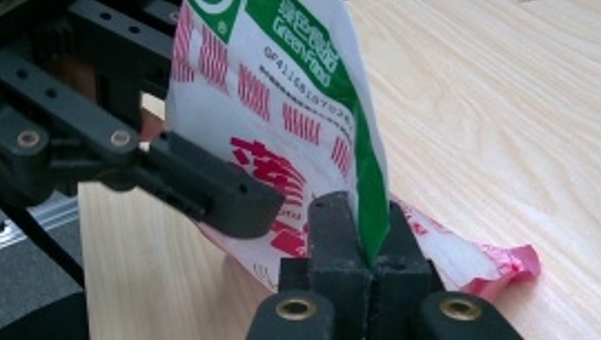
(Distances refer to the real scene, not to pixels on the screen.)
**Question:** Measure point [168, 225] to point [32, 12], straight line.
**Answer:** 16.0 centimeters.

**Question:** Which is further into the scene, point [475, 330] or point [43, 10]?
**Answer:** Point [43, 10].

**Question:** Is point [341, 290] further away from the camera than point [32, 12]? (Y/N)
**Answer:** N.

**Question:** What distance is there between point [319, 218] and point [452, 310]?
**Answer:** 3.5 centimeters.

